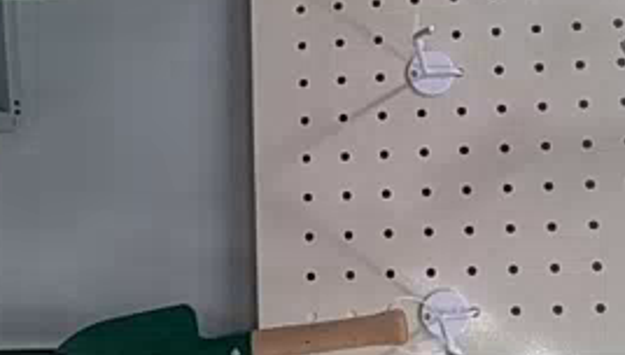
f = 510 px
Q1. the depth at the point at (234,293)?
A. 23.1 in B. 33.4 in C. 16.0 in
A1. C

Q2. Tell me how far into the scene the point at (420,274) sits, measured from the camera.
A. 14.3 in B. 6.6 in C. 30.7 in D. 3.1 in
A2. A

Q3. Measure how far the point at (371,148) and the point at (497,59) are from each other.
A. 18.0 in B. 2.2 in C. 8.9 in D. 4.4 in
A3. D

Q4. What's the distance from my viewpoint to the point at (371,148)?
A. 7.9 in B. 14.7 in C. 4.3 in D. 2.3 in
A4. B

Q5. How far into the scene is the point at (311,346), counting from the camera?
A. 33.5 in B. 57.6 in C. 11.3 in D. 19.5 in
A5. C

